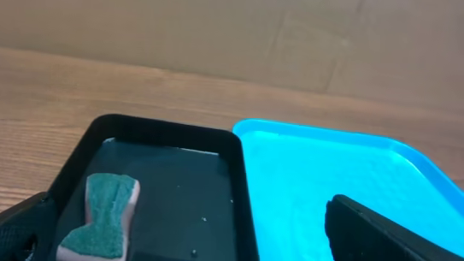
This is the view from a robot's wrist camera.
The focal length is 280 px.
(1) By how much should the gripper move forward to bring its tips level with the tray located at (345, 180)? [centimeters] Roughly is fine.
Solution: 22
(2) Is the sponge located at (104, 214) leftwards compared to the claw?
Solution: yes
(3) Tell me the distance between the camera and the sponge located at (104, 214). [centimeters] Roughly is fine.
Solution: 25
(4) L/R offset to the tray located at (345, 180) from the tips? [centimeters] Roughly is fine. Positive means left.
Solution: -21
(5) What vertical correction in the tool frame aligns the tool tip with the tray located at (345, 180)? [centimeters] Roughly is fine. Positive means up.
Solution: -18
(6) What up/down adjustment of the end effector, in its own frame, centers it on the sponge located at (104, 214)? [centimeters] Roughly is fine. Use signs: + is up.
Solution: -12
